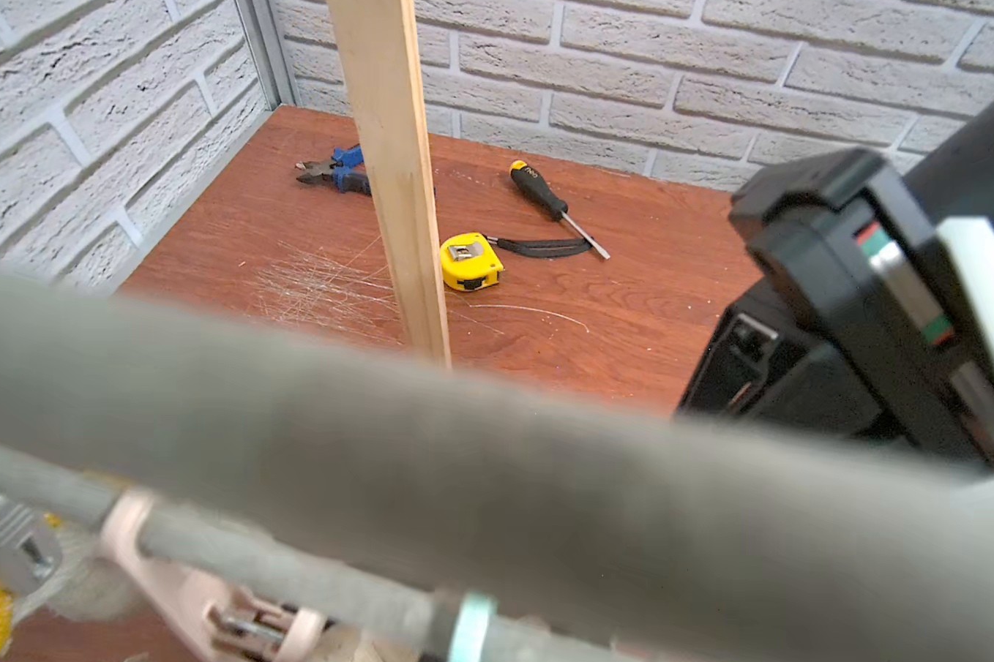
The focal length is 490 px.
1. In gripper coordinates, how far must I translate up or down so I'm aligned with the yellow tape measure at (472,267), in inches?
down: 2.2 in
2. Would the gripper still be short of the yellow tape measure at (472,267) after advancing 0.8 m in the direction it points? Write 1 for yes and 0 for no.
0
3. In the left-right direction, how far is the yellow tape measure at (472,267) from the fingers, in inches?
left: 1.7 in
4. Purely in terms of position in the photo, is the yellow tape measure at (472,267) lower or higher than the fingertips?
higher
